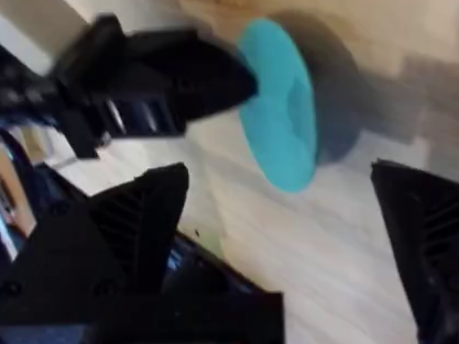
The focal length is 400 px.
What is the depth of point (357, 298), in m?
0.34
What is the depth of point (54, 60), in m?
0.26
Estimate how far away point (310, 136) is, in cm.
23.7
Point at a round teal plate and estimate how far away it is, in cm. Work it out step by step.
Position in the image: (277, 114)
Opposite edges: (269, 20), (284, 190)
Size in the image = √((284 − 269)² + (190 − 20)²) = 171 px
Actual size ≈ 11.2 cm
Distance = focal length × actual size / size in the image = 400 × 11.2 / 171 = 26.2 cm
